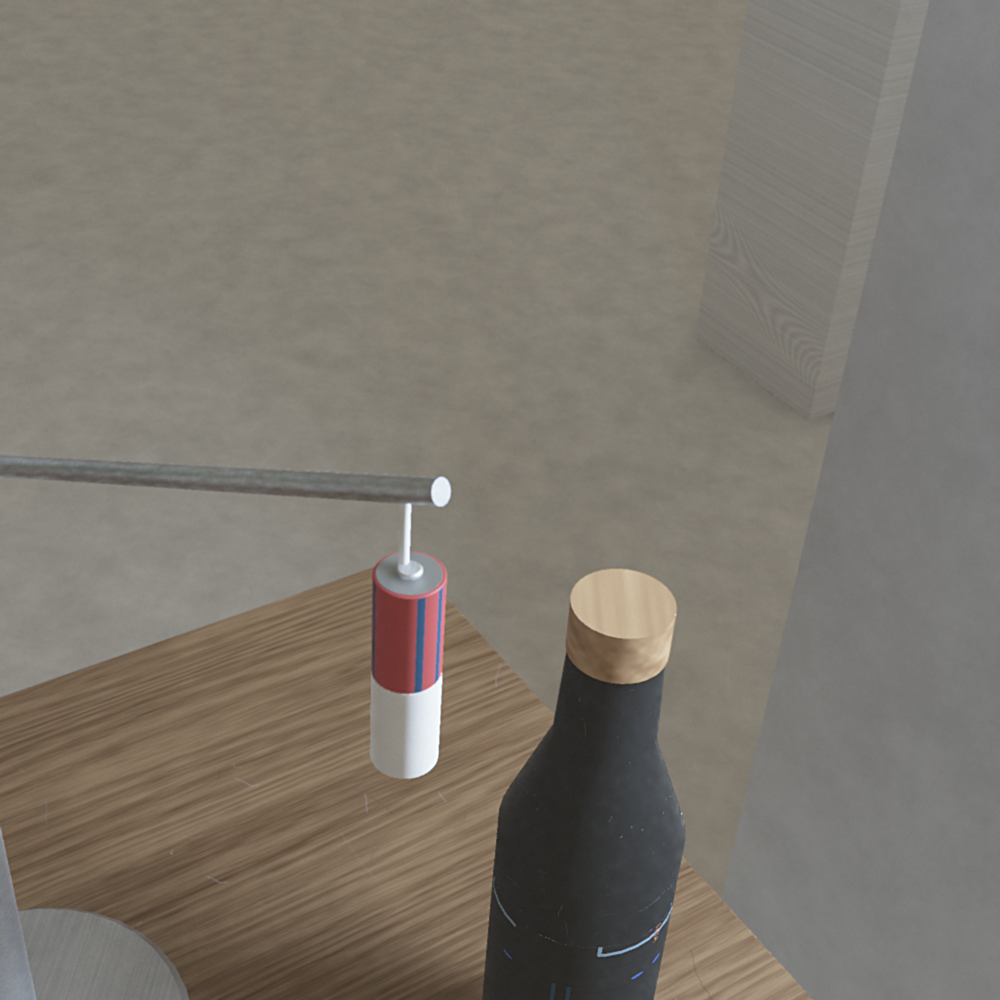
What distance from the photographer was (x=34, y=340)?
256.8 centimetres

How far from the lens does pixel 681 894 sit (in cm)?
63.0

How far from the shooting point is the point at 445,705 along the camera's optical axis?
71.1cm

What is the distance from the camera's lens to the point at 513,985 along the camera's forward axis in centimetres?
49.4

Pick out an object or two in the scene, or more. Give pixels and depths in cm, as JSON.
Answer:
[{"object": "battery", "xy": [406, 663], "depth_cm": 29.2}]

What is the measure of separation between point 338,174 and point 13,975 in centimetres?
279.8

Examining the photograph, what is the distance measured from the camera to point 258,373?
2526 millimetres

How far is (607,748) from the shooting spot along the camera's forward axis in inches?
17.14

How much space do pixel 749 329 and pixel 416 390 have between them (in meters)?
0.580

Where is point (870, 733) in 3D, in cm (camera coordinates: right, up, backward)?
(25.5, -16.1, -103.1)

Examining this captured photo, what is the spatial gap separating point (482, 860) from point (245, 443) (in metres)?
1.784

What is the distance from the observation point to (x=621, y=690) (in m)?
0.423

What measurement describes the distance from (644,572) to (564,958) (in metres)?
1.702

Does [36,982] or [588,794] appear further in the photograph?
[36,982]

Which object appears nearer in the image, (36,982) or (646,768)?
(646,768)

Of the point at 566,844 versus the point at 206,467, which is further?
the point at 566,844

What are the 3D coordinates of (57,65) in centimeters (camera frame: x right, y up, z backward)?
(-104.9, 103.0, -355.3)

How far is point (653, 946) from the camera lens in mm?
483
